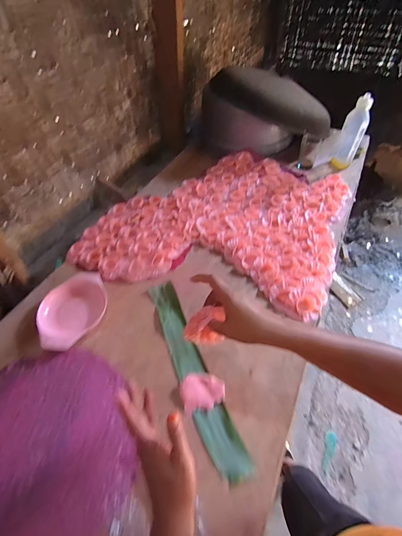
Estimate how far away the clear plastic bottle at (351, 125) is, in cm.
93.5
